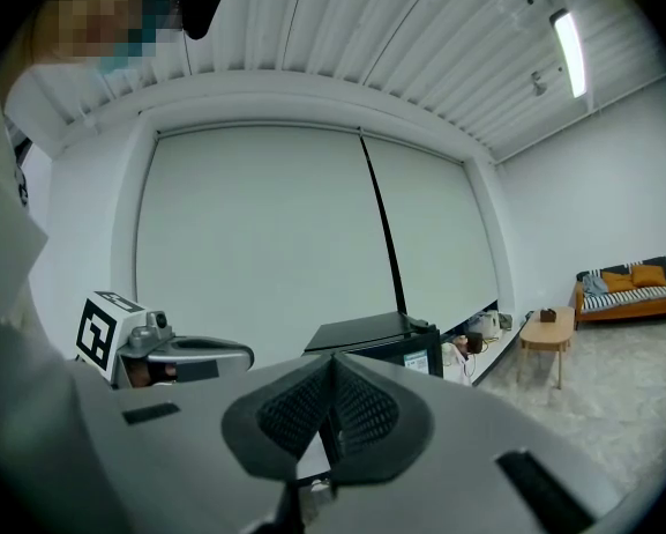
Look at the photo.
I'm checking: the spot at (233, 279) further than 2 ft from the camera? yes
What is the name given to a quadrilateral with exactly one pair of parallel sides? Such a quadrilateral is called a trapezoid, or a trapezium in British usage.
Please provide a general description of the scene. The photo shows a bright indoor room with white walls, a ribbed white ceiling and large pale blinds, seen past a dark gripper in the foreground. A cube bearing a black-and-white square marker and a dark, box-like object are nearby. On the right, a sofa with orange cushions and a small wooden table stand on a pale floor.
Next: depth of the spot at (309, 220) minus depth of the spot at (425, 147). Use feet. -1.8 ft
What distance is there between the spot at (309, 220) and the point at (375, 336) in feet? 2.9 ft
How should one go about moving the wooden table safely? Lift it level from both ends.
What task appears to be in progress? Possibly manipulating something with a gripper; the exact task is unclear.
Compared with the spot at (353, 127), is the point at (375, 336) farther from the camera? no
